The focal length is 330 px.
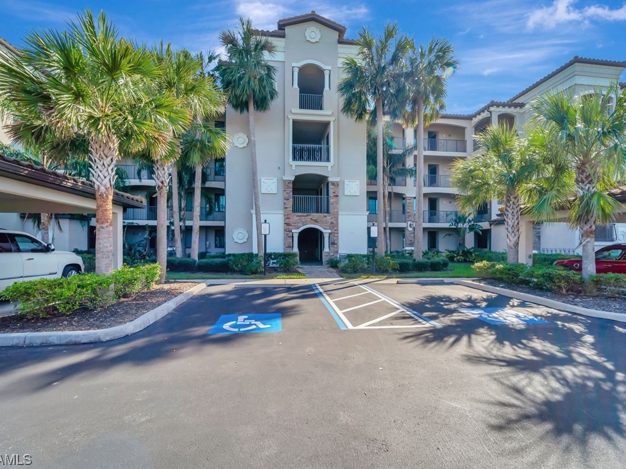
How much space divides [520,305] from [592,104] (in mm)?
5849

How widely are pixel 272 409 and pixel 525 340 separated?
477 centimetres

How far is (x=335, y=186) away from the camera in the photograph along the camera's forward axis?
21.4 meters

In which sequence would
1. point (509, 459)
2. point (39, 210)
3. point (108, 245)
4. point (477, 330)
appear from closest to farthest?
point (509, 459) → point (477, 330) → point (108, 245) → point (39, 210)

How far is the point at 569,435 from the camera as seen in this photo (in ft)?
10.1

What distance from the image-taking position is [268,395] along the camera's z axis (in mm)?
3822

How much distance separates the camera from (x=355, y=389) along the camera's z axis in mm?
4000

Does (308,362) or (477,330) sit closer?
(308,362)

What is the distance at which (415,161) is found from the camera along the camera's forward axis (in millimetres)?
28928

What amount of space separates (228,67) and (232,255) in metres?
10.5

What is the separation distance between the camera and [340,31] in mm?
21596

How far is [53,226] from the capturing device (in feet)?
60.4

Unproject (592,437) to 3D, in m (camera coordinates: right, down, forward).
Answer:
(2.56, 1.86, 3.05)

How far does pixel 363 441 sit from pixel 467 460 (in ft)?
2.81

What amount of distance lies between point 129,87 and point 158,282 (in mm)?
6499

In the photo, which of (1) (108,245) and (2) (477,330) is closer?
(2) (477,330)

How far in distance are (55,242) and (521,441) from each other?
2664 cm

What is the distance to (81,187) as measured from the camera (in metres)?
8.97

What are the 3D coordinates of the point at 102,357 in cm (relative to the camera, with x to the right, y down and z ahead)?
(-320, 187, 504)

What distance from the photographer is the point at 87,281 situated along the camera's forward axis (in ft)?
22.5

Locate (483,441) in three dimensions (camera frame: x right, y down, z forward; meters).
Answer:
(1.54, 1.87, 3.00)

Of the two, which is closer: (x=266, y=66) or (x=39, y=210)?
(x=39, y=210)

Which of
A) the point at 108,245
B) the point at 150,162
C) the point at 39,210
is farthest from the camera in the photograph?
the point at 150,162
